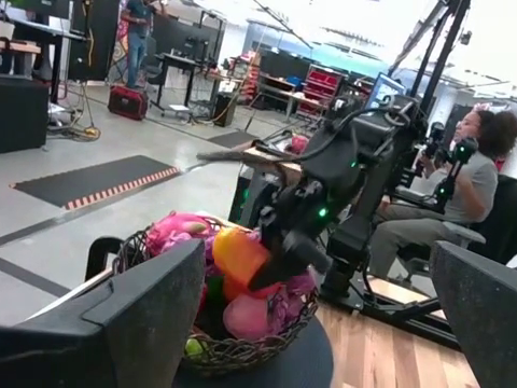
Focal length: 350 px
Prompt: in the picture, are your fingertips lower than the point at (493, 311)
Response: No.

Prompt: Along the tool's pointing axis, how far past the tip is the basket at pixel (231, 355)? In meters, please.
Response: Approx. 0.256m.

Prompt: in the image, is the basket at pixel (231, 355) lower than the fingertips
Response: Yes.

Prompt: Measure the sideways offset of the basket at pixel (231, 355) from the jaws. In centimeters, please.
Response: Approximately 9.3cm left.

